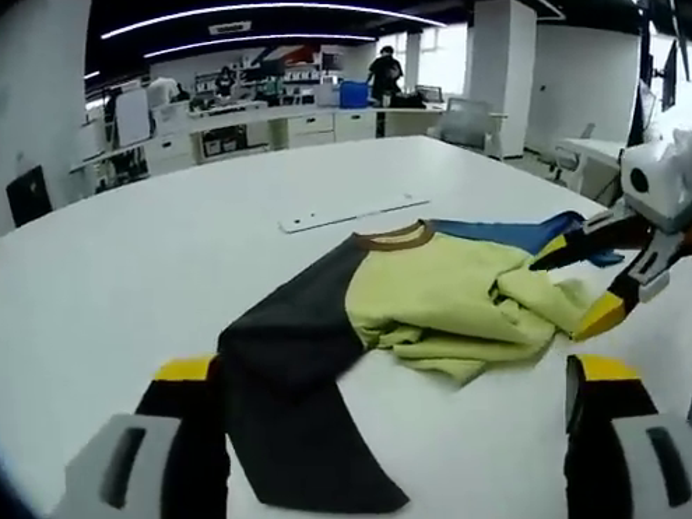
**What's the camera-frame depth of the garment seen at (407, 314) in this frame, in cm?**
27.2 cm

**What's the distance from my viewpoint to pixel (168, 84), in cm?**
305.2 cm

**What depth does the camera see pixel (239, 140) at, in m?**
4.271 m

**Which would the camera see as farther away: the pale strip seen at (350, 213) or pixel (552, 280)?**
the pale strip seen at (350, 213)

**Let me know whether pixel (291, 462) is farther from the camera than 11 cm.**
yep

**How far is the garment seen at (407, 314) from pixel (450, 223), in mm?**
257 mm

